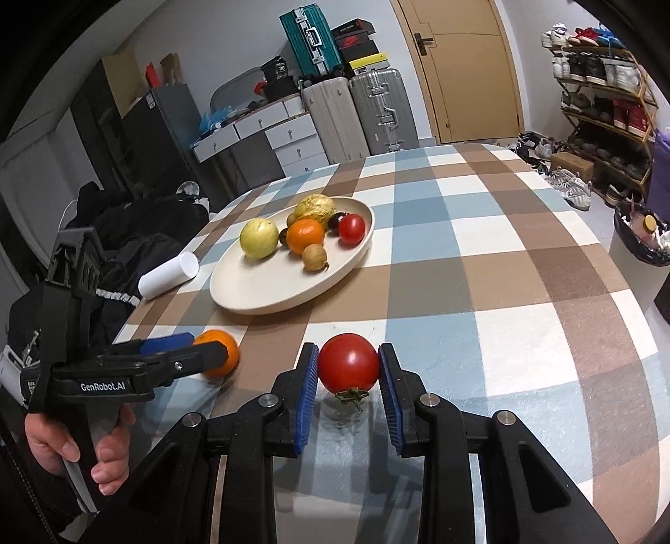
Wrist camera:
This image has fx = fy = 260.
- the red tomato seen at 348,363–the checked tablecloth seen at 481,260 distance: 0.16 meters
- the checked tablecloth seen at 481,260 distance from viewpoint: 0.20 meters
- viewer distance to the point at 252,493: 0.04 meters
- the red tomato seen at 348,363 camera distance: 0.11 meters
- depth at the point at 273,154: 2.01 meters
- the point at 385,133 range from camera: 1.47 meters
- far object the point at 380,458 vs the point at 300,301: The point at 300,301
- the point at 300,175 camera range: 0.58 meters
